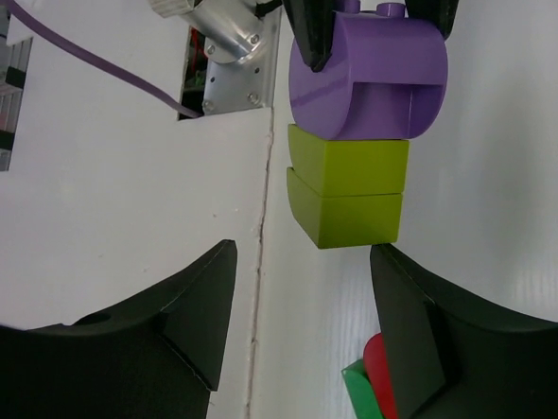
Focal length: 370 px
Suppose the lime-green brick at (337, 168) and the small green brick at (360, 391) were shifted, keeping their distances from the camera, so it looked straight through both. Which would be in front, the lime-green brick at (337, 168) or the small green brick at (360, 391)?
the lime-green brick

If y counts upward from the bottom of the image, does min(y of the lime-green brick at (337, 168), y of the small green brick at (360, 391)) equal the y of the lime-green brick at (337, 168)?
no

